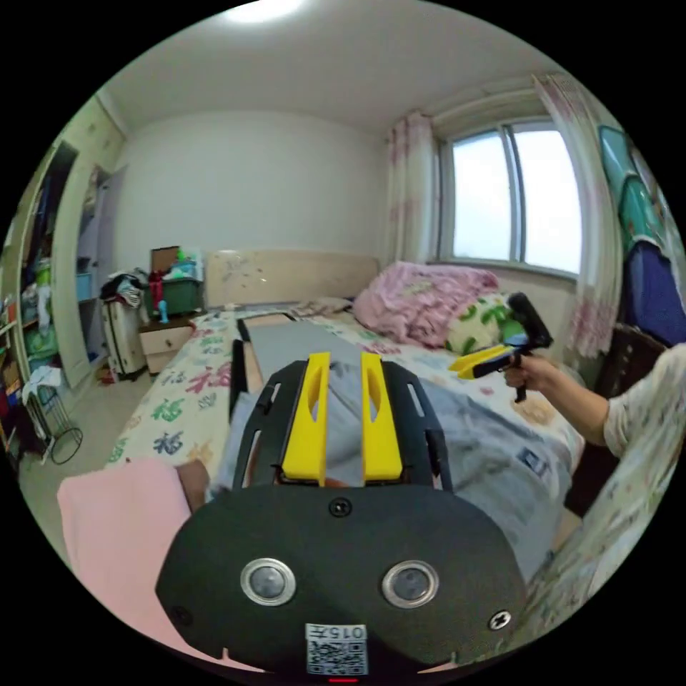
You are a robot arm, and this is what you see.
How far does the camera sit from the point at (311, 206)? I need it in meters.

2.72 m.

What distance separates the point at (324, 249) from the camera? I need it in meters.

3.03 m.

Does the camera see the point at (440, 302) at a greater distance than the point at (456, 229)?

No.

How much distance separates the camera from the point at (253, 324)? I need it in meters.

1.93 m.

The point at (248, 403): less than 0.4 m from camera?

No.

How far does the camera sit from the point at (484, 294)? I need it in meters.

1.47 m.

